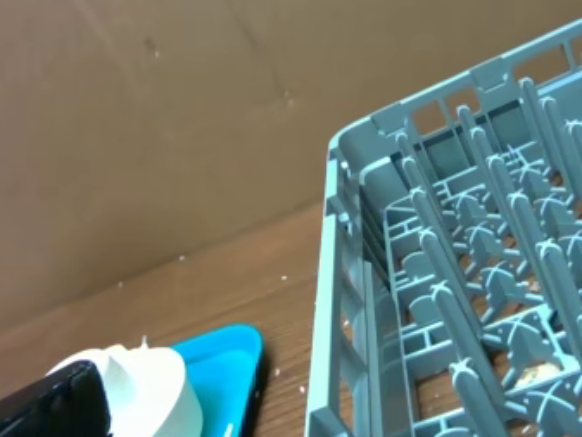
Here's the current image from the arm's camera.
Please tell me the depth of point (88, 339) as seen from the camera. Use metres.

0.660

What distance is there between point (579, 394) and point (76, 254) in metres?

0.649

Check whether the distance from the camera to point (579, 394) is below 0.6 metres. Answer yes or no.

Yes.

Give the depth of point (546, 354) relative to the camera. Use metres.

0.288

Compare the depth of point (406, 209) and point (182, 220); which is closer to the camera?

point (406, 209)

